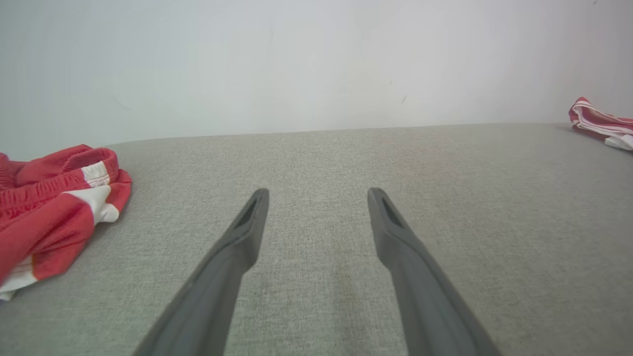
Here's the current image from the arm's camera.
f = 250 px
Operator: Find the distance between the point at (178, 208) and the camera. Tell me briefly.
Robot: 0.215 m or so.
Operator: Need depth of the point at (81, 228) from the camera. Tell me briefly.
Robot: It's roughly 0.171 m from the lens.
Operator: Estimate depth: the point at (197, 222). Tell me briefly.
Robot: Roughly 0.199 m.
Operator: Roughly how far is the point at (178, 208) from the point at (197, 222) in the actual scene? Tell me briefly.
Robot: Somewhere around 0.031 m.
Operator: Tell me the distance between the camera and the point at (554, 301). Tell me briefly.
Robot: 0.142 m.
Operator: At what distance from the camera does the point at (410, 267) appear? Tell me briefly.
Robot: Looks like 0.073 m.
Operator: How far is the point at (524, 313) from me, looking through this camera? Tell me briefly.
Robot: Somewhere near 0.137 m.
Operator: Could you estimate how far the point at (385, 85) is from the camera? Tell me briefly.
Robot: Estimated at 0.510 m.
